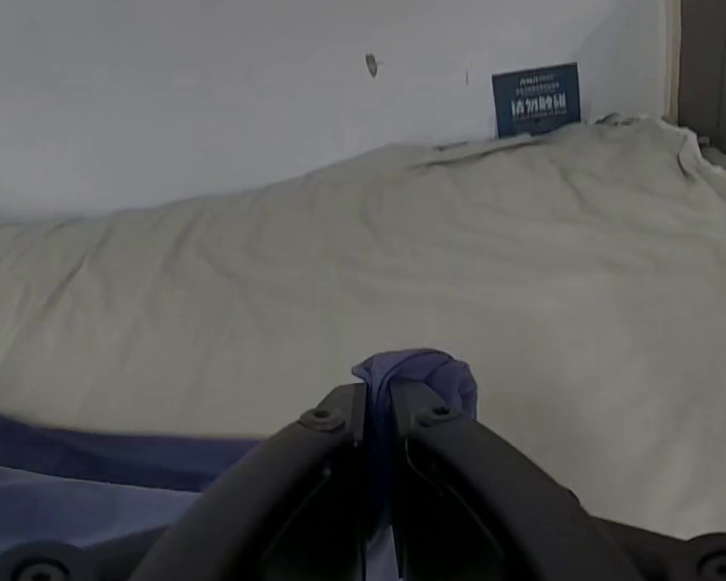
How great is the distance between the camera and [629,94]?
797mm

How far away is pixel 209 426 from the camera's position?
45.6 centimetres

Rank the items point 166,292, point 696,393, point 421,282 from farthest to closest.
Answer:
1. point 166,292
2. point 421,282
3. point 696,393

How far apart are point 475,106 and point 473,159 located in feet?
0.45

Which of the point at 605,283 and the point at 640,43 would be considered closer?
the point at 605,283

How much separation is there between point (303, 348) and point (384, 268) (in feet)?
0.50

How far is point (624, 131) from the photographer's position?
71.7cm

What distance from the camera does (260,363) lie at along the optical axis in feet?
1.68

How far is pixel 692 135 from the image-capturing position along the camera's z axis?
57.4cm

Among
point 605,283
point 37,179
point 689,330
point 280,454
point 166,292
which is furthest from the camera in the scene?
point 37,179

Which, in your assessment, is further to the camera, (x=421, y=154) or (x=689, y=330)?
(x=421, y=154)

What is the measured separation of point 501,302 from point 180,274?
0.47 metres

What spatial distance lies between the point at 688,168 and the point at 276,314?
60.3cm

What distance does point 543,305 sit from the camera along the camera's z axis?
47.5 centimetres

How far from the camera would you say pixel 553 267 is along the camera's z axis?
0.52 m

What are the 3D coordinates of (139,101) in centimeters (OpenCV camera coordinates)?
(-47.1, -36.9, 84.6)

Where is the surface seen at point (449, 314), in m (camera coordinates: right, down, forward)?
(0.093, 0.027, 0.506)

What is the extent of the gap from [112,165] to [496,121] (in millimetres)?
846

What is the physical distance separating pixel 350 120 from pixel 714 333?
724mm

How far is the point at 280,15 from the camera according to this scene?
736 millimetres

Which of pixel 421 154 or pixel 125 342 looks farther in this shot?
pixel 421 154

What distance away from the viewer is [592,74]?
30.63 inches

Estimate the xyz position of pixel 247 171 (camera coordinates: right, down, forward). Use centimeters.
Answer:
(-24.4, -24.3, 94.3)
